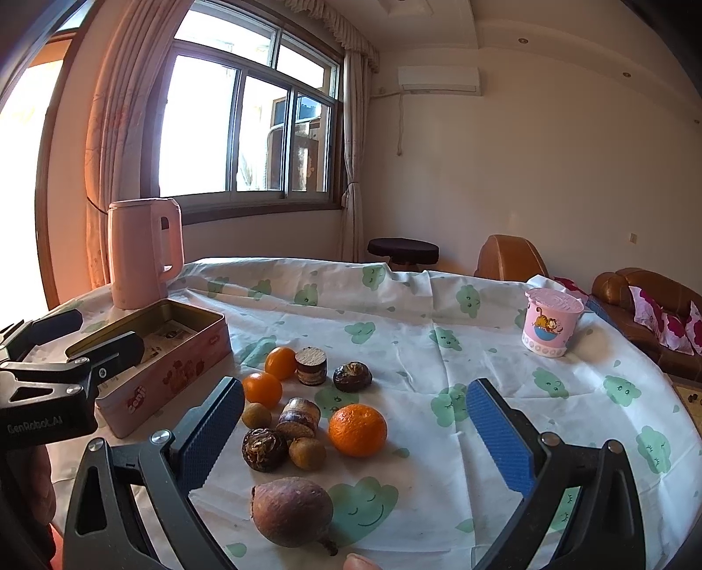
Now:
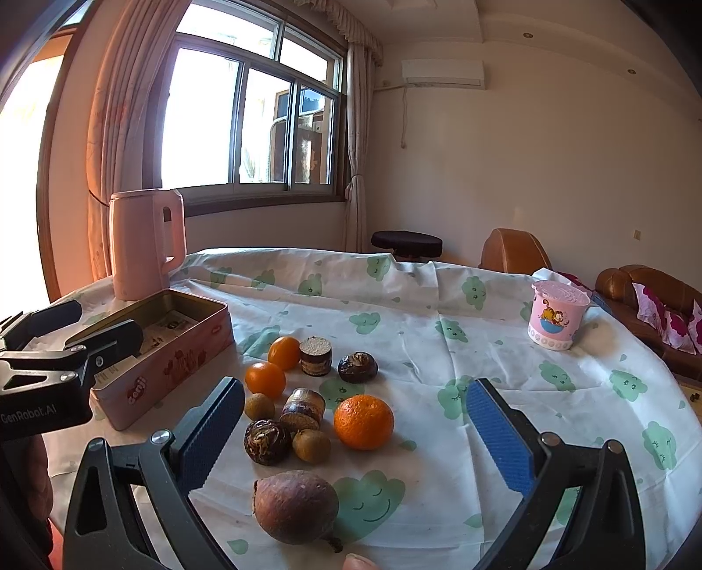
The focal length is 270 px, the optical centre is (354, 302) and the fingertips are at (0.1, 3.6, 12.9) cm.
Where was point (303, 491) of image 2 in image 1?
[298, 496]
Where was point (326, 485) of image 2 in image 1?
[321, 490]
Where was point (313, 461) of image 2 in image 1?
[308, 467]
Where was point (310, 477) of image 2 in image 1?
[305, 483]
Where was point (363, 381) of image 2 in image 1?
[357, 390]
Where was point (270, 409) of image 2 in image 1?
[267, 418]
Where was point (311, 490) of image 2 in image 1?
[306, 495]
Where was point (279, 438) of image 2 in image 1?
[276, 446]
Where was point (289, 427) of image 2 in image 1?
[285, 435]
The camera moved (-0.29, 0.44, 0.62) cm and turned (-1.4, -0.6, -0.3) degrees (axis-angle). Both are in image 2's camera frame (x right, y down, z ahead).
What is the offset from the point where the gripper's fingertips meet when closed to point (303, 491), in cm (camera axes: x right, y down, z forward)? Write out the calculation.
In image 1: (298, 496)
Lens distortion: too large to triangulate
Depth ~ 11.3 cm
Right of the camera ~ -2.6 cm
Down from the camera ~ 9.8 cm
From the fingertips = (right, down, depth) - fingertips = (-2.6, 9.8, 11.3) - (0.1, 3.6, 12.9) = (-2.7, 6.2, -1.6) cm
If I closed now, would that point be between the fingertips? no
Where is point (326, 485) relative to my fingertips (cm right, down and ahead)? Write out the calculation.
In image 1: (321, 490)
Lens distortion: too large to triangulate
Depth ~ 12.3 cm
Right of the camera ~ -1.5 cm
Down from the camera ~ 10.1 cm
From the fingertips = (right, down, depth) - fingertips = (-1.5, 10.1, 12.3) - (0.1, 3.6, 12.9) = (-1.6, 6.5, -0.6) cm
If I closed now, would that point be between the fingertips? no
